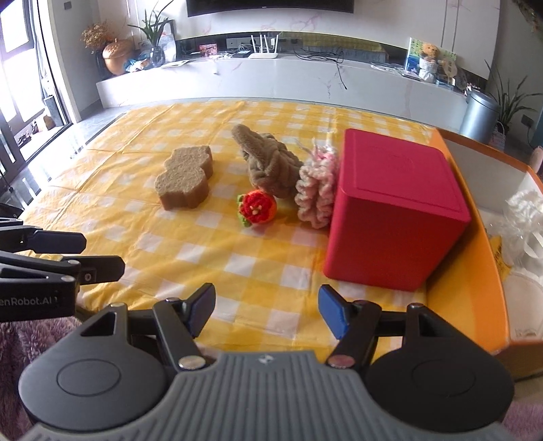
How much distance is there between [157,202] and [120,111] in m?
2.172

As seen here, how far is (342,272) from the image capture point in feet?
0.834

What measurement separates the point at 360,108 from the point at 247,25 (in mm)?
1074

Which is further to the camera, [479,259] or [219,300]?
[219,300]

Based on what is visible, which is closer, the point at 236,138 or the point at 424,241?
the point at 424,241

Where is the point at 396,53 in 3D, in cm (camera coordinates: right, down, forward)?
(95.2, -129.8, 137.4)

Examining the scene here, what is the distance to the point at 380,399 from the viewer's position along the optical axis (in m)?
0.039

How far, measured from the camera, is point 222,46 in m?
1.655

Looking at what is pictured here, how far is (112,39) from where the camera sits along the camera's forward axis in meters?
1.549

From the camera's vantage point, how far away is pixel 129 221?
13.12 inches

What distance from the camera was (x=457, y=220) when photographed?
6.41 inches

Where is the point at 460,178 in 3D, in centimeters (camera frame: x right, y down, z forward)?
(19.7, -5.1, 20.2)

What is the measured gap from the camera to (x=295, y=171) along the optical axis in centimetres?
28.6

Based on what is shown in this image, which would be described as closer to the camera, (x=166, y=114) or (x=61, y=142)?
(x=166, y=114)

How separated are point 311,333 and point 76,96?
292.7cm

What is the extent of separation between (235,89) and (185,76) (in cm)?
43.6

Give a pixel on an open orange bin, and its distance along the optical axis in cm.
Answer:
[475, 257], 16.1 cm

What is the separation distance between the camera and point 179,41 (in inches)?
65.16
